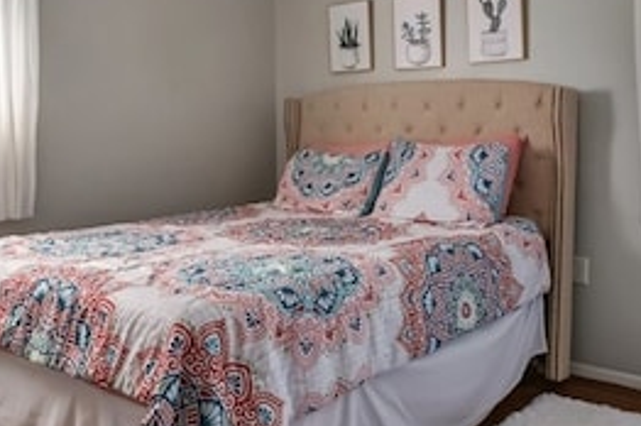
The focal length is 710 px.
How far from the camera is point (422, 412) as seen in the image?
2.63 meters

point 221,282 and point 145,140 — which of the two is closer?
point 221,282

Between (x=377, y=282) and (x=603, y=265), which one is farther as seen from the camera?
(x=603, y=265)

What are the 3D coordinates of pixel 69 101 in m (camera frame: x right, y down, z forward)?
(-1.25, -0.56, 3.47)

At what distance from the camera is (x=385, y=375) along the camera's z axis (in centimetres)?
245

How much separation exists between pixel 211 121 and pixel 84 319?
232 centimetres

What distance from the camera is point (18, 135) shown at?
3.17 m

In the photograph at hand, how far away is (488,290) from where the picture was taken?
2899 millimetres

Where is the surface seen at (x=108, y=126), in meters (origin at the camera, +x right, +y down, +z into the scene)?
(-1.10, -0.46, 3.67)

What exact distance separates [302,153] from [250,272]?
1897mm

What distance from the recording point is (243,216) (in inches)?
141

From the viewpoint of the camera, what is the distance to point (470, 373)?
9.37 ft

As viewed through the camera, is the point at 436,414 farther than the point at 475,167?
No

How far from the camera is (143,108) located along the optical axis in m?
3.82

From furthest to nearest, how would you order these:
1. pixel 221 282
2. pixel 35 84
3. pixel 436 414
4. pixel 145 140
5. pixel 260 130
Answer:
pixel 260 130, pixel 145 140, pixel 35 84, pixel 436 414, pixel 221 282

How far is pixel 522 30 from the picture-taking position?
3505mm

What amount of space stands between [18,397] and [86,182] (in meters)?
1.41

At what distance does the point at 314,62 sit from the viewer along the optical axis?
439 cm

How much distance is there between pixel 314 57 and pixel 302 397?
9.04ft

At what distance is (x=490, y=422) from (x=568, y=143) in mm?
1302

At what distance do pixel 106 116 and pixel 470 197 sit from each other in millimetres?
1882

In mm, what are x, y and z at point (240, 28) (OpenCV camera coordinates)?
(-496, -1158, 4331)

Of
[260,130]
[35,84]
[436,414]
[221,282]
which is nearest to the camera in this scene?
[221,282]
